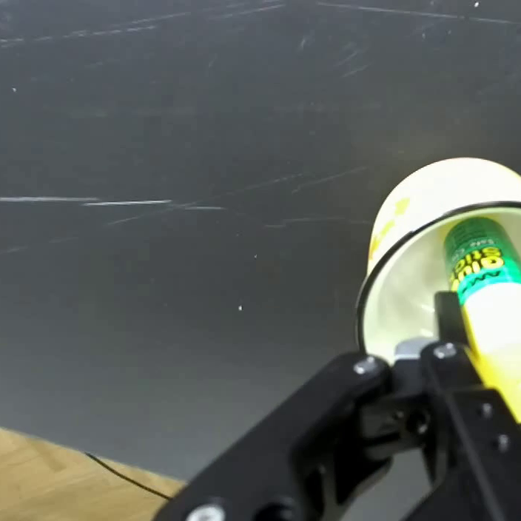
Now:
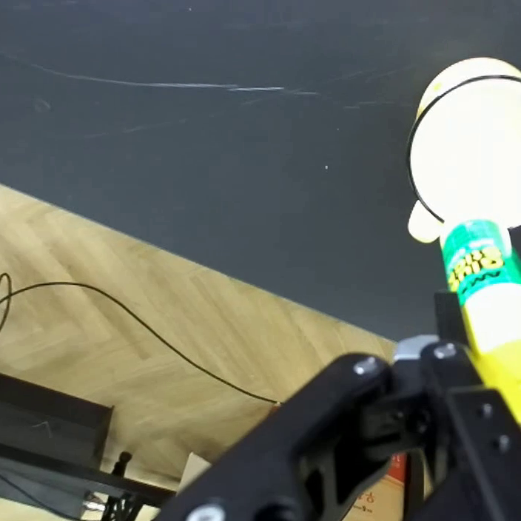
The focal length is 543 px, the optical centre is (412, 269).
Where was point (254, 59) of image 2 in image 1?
[123, 161]
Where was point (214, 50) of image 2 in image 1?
[60, 149]
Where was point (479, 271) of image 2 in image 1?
moved
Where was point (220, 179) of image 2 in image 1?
[82, 329]
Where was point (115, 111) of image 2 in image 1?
out of view
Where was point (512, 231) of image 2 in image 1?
hidden
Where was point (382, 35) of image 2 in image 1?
[317, 126]
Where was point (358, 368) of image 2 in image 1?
on the gripper
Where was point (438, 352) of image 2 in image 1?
on the gripper
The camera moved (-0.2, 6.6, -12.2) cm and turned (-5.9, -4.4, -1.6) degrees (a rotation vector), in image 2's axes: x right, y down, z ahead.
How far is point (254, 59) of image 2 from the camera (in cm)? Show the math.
Match in image 1: (123, 161)
Lens distortion: small
Corrected for the turn = (123, 161) rotated by (5.9, 4.4, 1.6) degrees = (172, 99)
Parallax in x = 172 - 254 = -82 px
Pixels from centre = 172 - 412 = -240 px
Depth = (focal length * move right - pixels from centre * move ahead) / parallax = (543 * (-0.2) - (-240) * (-12.2)) / (-82) = (-108.6 - 2928) / (-82) = -3036.6 / (-82) = 37.0 cm
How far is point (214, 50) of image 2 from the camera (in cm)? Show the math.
Match in image 1: (60, 149)
Lens distortion: small
Corrected for the turn = (60, 149) rotated by (5.9, 4.4, 1.6) degrees = (112, 87)
Parallax in x = 112 - 214 = -102 px
Pixels from centre = 112 - 412 = -300 px
Depth = (focal length * move right - pixels from centre * move ahead) / parallax = (543 * (-0.2) - (-300) * (-12.2)) / (-102) = (-108.6 - 3660) / (-102) = -3768.6 / (-102) = 36.9 cm
